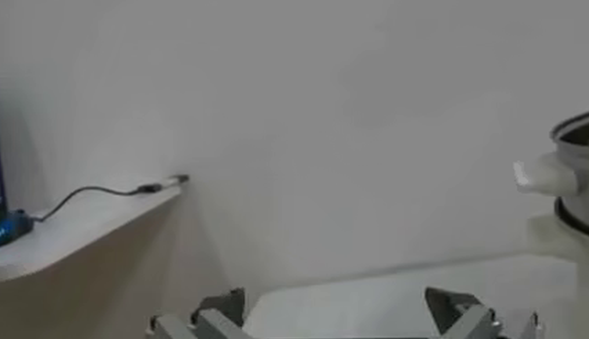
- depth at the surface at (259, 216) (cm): 75.6
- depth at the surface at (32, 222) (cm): 62.2
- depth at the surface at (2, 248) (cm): 53.9
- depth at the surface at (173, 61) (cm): 74.4
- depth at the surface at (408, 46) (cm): 65.8
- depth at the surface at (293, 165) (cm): 72.7
